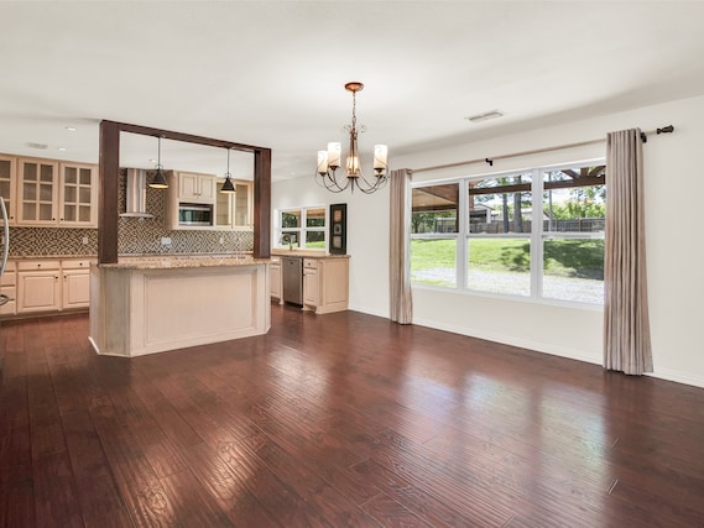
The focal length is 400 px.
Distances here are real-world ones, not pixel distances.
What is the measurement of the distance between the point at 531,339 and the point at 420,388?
205 cm

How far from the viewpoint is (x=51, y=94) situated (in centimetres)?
343

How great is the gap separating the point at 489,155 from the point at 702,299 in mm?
2552

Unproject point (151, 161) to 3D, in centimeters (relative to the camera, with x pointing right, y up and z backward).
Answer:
(-327, 168, -636)

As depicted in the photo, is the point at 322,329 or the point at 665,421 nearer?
the point at 665,421

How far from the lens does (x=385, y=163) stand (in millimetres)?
3457

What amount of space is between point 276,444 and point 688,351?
367 cm

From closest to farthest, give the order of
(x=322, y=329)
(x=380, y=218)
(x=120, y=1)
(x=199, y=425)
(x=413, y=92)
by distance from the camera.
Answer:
(x=120, y=1), (x=199, y=425), (x=413, y=92), (x=322, y=329), (x=380, y=218)

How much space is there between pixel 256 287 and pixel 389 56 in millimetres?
3121

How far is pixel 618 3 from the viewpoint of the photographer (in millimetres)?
2194

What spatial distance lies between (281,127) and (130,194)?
385 cm

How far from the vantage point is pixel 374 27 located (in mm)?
2404

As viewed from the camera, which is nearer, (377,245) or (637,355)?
(637,355)

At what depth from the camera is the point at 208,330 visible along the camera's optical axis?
4554 millimetres

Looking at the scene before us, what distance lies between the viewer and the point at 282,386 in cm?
327

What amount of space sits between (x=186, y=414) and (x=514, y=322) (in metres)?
3.76

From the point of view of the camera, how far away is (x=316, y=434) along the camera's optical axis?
248cm

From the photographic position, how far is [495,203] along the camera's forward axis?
511cm

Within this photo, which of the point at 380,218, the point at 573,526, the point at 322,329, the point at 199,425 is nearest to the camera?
the point at 573,526

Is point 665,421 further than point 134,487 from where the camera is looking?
Yes

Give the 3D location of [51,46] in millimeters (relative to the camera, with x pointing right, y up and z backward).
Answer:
(-2022, 1464, -2591)

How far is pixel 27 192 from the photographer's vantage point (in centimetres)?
590

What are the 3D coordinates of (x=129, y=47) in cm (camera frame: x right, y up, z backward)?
(-150, 145, -261)
